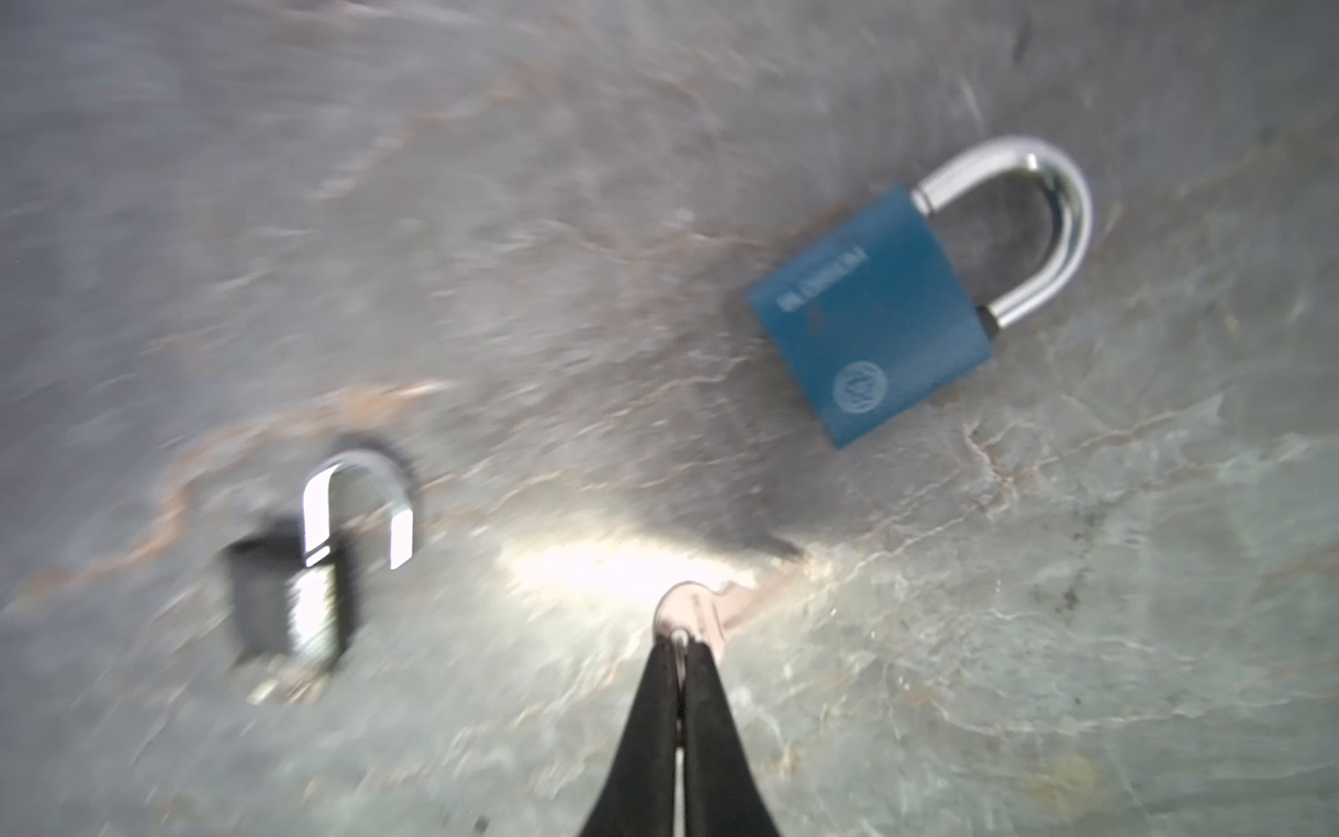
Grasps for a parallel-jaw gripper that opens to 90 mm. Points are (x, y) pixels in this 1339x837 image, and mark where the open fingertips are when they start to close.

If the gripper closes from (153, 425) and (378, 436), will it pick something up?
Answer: No

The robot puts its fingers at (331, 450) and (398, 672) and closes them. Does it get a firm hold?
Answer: No

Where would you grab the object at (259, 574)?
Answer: [[211, 537], [388, 633]]

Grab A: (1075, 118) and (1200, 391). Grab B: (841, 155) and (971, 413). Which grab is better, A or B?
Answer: B

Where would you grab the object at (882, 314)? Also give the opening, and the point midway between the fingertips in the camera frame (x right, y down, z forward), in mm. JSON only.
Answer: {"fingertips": [[843, 148], [984, 408]], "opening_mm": 60, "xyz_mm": [50, -23, 98]}

